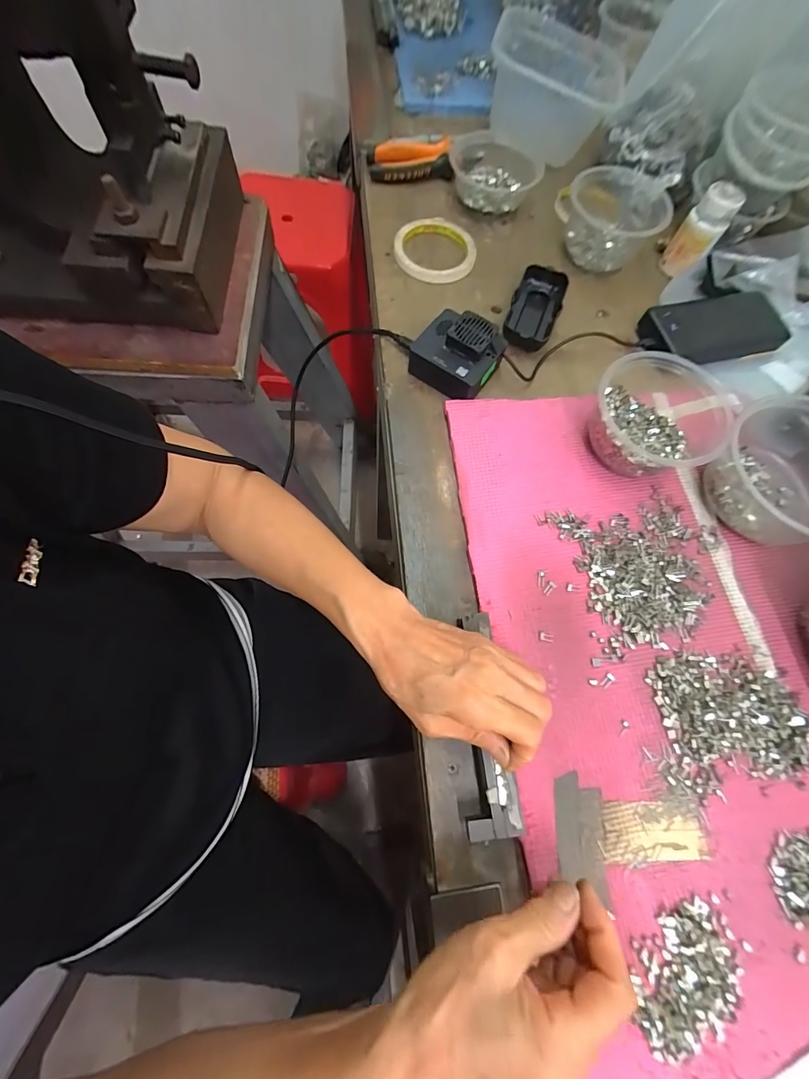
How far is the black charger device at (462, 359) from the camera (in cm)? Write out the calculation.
Endpoints: (479, 315), (433, 389)
Real span ~ 8.9 cm
Apparent span = sqrt((479 - 433)**2 + (389 - 315)**2) = 87 px
Focal length ~ 410 px
Depth = focal length * real span / apparent span = 410 * 8.9 / 87 = 41.9 cm
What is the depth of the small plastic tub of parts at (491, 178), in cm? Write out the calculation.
Endpoints: (452, 169), (544, 169)
Real span ~ 11.9 cm
Apparent span = 544 - 452 = 92 px
Depth = focal length * real span / apparent span = 410 * 11.9 / 92 = 53.0 cm
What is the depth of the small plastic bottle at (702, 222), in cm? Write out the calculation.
Endpoints: (735, 184), (667, 276)
Real span ~ 13.3 cm
Apparent span = sqrt((735 - 667)**2 + (276 - 184)**2) = 114 px
Depth = focal length * real span / apparent span = 410 * 13.3 / 114 = 47.8 cm
